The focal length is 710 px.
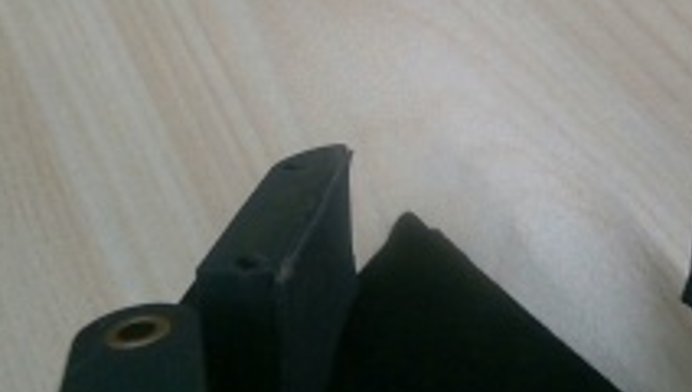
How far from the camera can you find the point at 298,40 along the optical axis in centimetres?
14.9

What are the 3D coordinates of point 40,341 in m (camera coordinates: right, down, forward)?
(-0.053, 0.026, 0.138)

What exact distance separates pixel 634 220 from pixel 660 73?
31mm

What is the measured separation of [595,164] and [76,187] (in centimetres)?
10.0

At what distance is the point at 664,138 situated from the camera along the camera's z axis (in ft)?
0.409

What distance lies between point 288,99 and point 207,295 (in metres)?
0.078

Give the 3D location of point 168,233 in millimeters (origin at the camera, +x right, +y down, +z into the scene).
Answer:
(-32, 7, 140)

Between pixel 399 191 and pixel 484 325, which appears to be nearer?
pixel 484 325

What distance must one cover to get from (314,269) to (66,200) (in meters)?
0.083

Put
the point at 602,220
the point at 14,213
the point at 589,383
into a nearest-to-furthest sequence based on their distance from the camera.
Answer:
the point at 589,383 < the point at 602,220 < the point at 14,213

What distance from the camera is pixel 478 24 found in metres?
0.142

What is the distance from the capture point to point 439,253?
0.382ft

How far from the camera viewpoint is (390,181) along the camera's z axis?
134 mm

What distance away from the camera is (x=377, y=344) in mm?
103

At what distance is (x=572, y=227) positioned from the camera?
12.3 centimetres

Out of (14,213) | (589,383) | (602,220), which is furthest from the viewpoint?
(14,213)

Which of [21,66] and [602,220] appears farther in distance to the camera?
[21,66]

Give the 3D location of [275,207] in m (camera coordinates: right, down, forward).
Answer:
(-0.008, 0.001, 0.083)

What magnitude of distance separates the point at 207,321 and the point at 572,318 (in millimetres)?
67

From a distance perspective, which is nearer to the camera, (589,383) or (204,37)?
(589,383)

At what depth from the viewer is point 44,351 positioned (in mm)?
137

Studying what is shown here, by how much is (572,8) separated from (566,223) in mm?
46

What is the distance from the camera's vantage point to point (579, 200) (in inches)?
4.90
